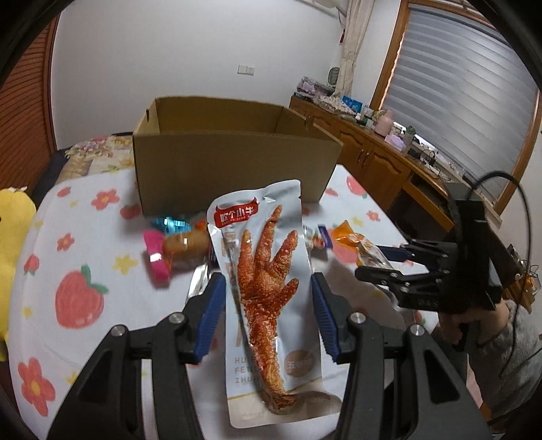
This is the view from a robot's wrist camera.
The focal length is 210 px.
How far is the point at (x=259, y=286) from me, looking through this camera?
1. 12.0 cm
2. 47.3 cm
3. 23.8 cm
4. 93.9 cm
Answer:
1.
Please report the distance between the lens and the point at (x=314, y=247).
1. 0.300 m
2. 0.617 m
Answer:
1.
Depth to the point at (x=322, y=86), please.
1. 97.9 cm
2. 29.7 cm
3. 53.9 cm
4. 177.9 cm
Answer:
4.
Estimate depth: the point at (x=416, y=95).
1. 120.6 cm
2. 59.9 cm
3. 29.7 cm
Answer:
1.
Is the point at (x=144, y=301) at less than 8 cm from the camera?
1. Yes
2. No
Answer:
2.
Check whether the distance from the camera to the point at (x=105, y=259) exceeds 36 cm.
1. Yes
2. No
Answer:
2.
